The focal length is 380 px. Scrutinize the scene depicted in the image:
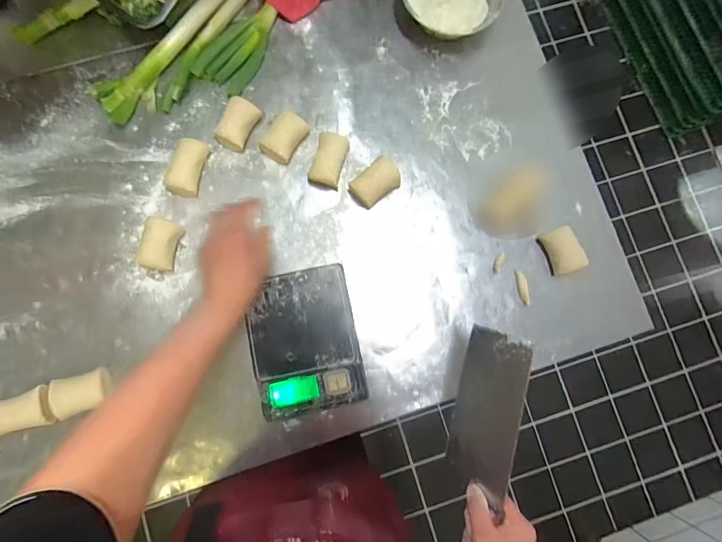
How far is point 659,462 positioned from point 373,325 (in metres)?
1.320

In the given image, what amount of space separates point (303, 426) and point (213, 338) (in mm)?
230

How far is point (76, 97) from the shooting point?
1.986 feet

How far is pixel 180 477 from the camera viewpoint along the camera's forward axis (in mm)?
543

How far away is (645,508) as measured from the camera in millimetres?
1244

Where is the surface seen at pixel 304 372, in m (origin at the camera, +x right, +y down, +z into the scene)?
(-0.079, 0.142, 0.534)

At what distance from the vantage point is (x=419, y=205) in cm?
60.5

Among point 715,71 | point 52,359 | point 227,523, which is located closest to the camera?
point 227,523

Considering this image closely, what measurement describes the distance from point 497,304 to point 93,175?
656 millimetres

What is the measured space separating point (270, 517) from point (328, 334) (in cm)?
23.1

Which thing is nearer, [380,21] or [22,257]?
[22,257]

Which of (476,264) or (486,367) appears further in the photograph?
(476,264)

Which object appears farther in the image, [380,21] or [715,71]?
[715,71]

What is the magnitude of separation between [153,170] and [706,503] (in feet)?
5.876

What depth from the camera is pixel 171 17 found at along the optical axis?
0.605 meters

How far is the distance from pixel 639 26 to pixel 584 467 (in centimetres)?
152.2

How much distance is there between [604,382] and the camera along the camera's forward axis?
1.292 metres

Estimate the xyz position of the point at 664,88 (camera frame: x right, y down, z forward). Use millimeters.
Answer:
(1049, -632, 1320)

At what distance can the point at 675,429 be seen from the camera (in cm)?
131.0

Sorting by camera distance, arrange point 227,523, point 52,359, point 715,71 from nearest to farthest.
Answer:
point 227,523 → point 52,359 → point 715,71

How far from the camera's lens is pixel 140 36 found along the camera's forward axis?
2.050ft

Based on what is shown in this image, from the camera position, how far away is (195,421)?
0.566 metres

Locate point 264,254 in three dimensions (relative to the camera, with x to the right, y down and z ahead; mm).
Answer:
(-116, -19, 460)
